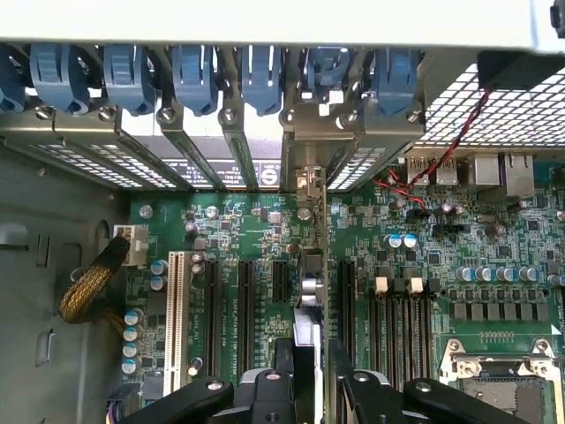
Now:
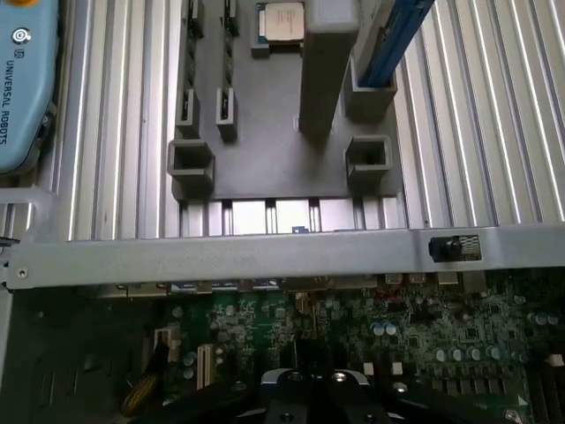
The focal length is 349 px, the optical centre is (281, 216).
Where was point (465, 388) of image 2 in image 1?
[493, 312]
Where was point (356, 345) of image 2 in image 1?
[365, 260]
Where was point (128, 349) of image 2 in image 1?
[75, 241]
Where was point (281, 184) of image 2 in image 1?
hidden
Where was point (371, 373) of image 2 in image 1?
[384, 288]
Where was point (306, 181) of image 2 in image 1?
hidden
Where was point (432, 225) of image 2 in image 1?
hidden
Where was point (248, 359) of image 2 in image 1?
[232, 271]
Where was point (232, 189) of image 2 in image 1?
hidden
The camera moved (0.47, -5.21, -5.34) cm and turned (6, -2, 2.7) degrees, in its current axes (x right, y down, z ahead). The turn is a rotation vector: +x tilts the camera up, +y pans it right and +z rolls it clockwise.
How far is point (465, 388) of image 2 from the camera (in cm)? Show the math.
In image 1: (493, 312)
Lens distortion: small
With the camera's turn undone = (493, 312) rotated by (-6, 2, -2.7) degrees = (523, 344)
Parallax in x = 523 − 465 = 58 px
Pixels from centre = 523 − 281 = 242 px
Depth = (focal length × move right − pixels from centre × move ahead) ÷ parallax = (349 × 0.47 − 242 × (-5.34)) ÷ 58 = (164.03 − (-1292.28)) ÷ 58 = 1456.31 ÷ 58 = 25.1 cm
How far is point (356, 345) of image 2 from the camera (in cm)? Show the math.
In image 1: (365, 260)
Lens distortion: small
With the camera's turn undone = (365, 260) rotated by (-6, 2, -2.7) degrees = (383, 294)
Parallax in y = 294 − 345 = -51 px
Pixels from centre = 294 − 216 = 78 px
Depth = (focal length × move down − pixels from centre × move ahead) ÷ parallax = (349 × (-5.21) − 78 × (-5.34)) ÷ (-51) = (-1818.29 − (-416.52)) ÷ (-51) = -1401.77 ÷ (-51) = 27.5 cm
